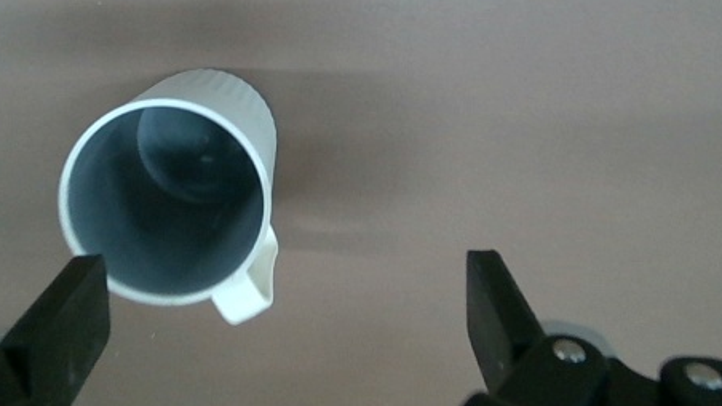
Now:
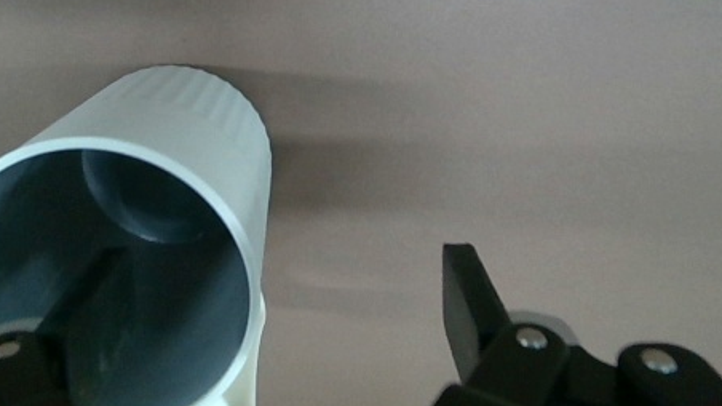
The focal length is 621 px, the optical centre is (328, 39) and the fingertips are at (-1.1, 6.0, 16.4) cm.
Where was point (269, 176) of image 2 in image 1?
[275, 148]
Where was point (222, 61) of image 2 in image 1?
[238, 65]
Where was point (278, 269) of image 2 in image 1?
[284, 217]
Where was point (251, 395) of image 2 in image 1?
[270, 282]
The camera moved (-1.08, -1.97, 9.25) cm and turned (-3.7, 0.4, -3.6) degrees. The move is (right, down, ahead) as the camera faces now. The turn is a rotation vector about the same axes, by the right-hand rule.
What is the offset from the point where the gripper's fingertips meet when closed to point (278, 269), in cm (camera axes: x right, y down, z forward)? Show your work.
Match in image 1: (284, 217)
Lens distortion: small
Corrected for the turn = (284, 217) rotated by (3.7, -0.4, 3.6) degrees = (271, 171)
Disparity in y = 171 - 269 = -98 px
Pixels from centre = 171 - 39 = 132 px
Depth = (focal length * move down - pixels from centre * move ahead) / disparity = (621 * (-1.97) - 132 * 9.25) / (-98) = (-1223.37 - 1221) / (-98) = -2444.37 / (-98) = 24.9 cm
Right of the camera = (x - centre x) * depth / focal length = (278 - 328) * 24.9 / 621 = -2.0 cm
Down from the camera = (y - centre y) * depth / focal length = (269 - 39) * 24.9 / 621 = 9.2 cm
Offset = (right, down, depth) - fingertips = (-2.0, 9.2, 24.9) - (-1.1, 6.0, 16.4) = (-0.9, 3.2, 8.5) cm
Between the fingers? no
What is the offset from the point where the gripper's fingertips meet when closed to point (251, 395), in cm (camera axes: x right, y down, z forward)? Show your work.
Match in image 1: (270, 282)
Lens distortion: small
Corrected for the turn = (270, 282) rotated by (3.7, -0.4, 3.6) degrees = (253, 233)
Disparity in y = 233 - 395 = -162 px
Pixels from centre = 233 - 39 = 194 px
Depth = (focal length * move down - pixels from centre * move ahead) / disparity = (621 * (-1.97) - 194 * 9.25) / (-162) = (-1223.37 - 1794.5) / (-162) = -3017.87 / (-162) = 18.6 cm
Right of the camera = (x - centre x) * depth / focal length = (251 - 328) * 18.6 / 621 = -2.3 cm
Down from the camera = (y - centre y) * depth / focal length = (395 - 39) * 18.6 / 621 = 10.7 cm
Offset = (right, down, depth) - fingertips = (-2.3, 10.7, 18.6) - (-1.1, 6.0, 16.4) = (-1.2, 4.7, 2.2) cm
Between the fingers? no
